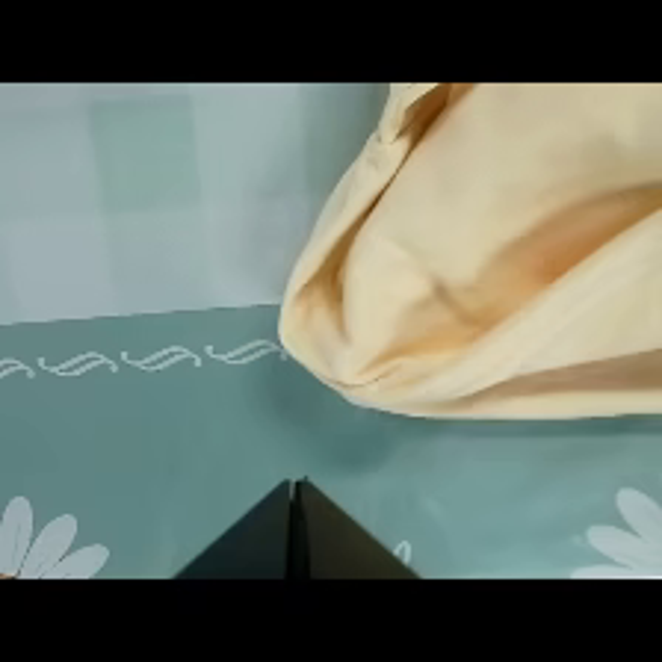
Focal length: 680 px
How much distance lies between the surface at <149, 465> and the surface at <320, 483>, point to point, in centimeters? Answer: 7.6 cm.
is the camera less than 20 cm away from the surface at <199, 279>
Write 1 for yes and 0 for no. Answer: 0
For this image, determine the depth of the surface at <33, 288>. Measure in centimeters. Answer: 27.7 cm.
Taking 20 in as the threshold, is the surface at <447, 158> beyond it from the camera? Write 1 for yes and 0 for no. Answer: 0
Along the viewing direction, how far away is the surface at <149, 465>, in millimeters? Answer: 298 mm.
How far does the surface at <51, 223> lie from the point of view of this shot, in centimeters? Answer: 26.9 cm.
